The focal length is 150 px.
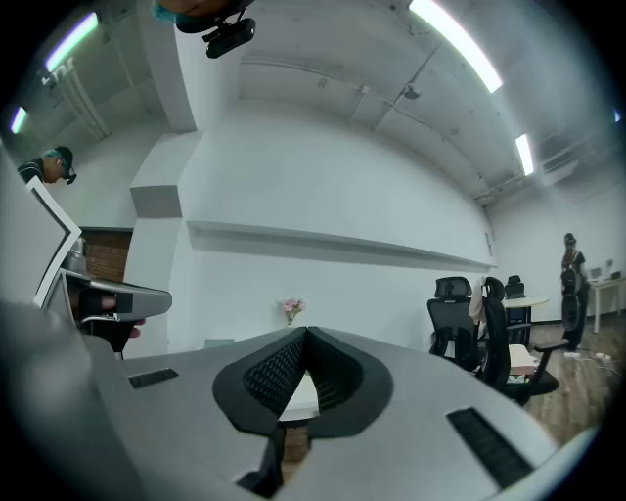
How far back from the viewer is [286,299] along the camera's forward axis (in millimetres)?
944

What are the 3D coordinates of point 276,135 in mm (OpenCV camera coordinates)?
(-292, -1015, 1045)

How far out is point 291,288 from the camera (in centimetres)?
96.9

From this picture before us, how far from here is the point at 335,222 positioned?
994mm

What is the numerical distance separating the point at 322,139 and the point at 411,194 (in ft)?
3.548

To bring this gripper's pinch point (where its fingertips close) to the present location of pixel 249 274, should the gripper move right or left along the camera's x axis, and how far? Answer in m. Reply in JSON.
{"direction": "left", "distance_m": 0.386}

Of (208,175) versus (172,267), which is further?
(208,175)

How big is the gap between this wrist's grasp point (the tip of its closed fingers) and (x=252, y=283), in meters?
0.892

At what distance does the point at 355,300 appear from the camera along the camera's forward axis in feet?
3.519

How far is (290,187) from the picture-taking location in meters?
0.966

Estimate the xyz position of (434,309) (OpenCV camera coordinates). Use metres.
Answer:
(1.137, 0.506, 1.074)

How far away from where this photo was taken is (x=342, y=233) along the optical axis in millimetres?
992

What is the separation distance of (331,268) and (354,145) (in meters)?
1.277

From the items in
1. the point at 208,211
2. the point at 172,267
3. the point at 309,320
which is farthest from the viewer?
the point at 309,320

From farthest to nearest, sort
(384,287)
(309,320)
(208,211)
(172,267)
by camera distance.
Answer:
(384,287)
(309,320)
(208,211)
(172,267)

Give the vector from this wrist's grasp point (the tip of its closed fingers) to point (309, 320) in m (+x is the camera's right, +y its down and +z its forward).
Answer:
(0.000, 0.395, 0.848)

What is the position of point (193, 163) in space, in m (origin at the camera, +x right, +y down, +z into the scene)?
(-0.712, -0.551, 0.674)

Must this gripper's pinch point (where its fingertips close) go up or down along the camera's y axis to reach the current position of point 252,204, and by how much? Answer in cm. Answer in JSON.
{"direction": "up", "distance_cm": 36.3}

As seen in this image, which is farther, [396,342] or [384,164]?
[384,164]

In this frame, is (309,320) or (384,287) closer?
(309,320)

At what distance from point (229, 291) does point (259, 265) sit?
255mm

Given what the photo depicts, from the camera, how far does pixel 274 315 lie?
905mm

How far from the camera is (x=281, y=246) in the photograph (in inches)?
39.65

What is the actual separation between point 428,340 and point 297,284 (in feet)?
5.116

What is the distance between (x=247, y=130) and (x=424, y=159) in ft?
8.099

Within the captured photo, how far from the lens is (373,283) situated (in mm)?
1144

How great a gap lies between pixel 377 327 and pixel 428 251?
0.942m
